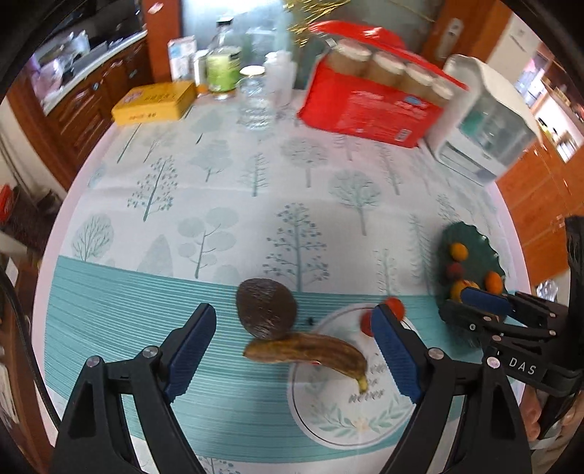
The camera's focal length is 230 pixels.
Input: How much distance separates the camera from point (176,175)? A rough figure will do. Don't use digits.
Output: thirty-one centimetres
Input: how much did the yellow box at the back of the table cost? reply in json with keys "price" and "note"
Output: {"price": null, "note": "can't tell what it cost from the photo"}
Input: From this vantage point, how far off is point (253,344)? A rough figure will do. Don't use digits.
Output: twenty-two centimetres
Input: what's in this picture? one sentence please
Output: a robot gripper's black jaws reach over a table with a leaf-patterned cover, where there's a dark round fruit, a browned banana-like item, a plate with small red items, a bowl of small fruit, and some bottles and containers at the back.
